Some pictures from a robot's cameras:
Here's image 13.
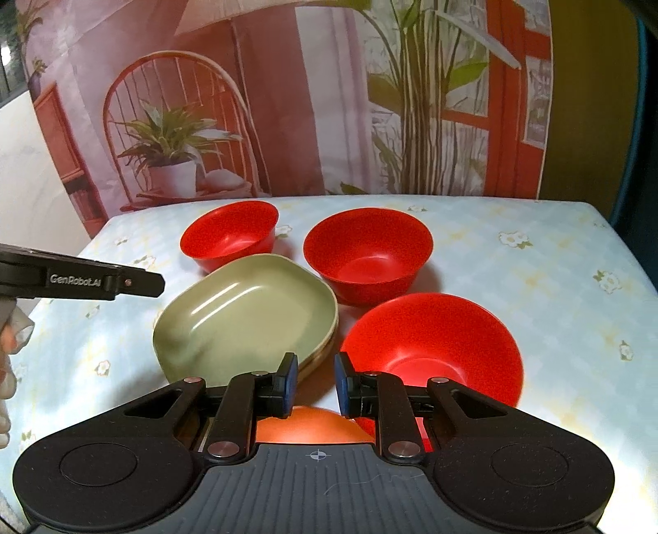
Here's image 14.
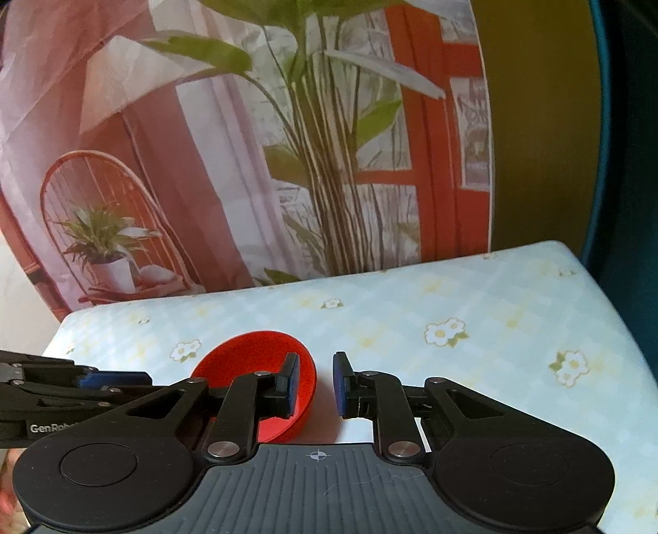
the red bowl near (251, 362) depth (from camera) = 29 cm
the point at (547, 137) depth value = 31 cm
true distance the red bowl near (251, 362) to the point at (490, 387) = 22 cm
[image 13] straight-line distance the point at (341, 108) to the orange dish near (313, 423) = 45 cm
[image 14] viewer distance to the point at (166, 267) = 55 cm
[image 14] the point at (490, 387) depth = 23 cm
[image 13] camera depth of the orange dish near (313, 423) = 18 cm
